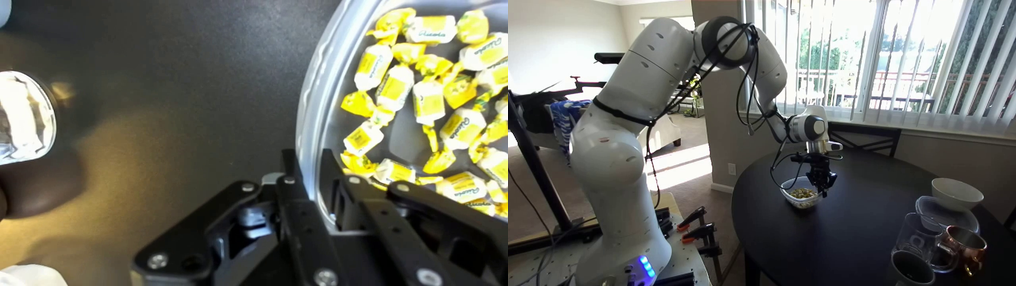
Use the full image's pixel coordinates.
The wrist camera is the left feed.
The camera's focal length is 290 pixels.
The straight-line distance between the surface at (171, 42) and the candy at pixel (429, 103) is 7.9in.
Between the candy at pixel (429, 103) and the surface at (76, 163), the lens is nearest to the candy at pixel (429, 103).
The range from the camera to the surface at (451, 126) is 7.1in.
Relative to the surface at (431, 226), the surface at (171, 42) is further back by 5.3in.
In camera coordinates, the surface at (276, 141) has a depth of 9.5in.
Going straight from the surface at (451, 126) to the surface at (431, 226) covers 3.7in.
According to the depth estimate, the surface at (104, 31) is 10.5in from the camera.
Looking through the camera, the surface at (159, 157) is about 11.1in away.
